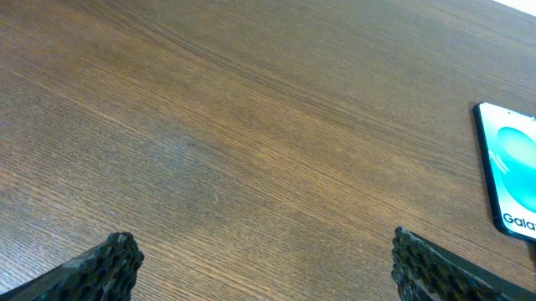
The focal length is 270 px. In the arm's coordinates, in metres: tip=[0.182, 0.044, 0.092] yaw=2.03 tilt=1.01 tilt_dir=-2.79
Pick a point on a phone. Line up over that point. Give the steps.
Phone: pixel (505, 126)
Where the gripper would land: (241, 278)
Offset right in the picture ≈ 0.278 m
Offset up in the picture ≈ 0.157 m
Picture right, in the arm's axes = (cos(yaw), sin(yaw)) = (cos(2.03), sin(2.03)) = (-0.443, 0.896)
Picture up, in the arm's axes = (-sin(yaw), cos(yaw)) = (-0.896, -0.443)
Move = offset right × picture right + offset up × picture up = 0.278 × (-0.443, 0.896) + 0.157 × (-0.896, -0.443) = (-0.264, 0.180) m
Goal = tip + move = (0.182, 0.044) + (-0.264, 0.180) = (-0.082, 0.224) m
Length of the move = √((-0.264)² + 0.180²) = 0.320 m
Already lined up (within 0.02 m)? 0.320 ≥ 0.02, so no
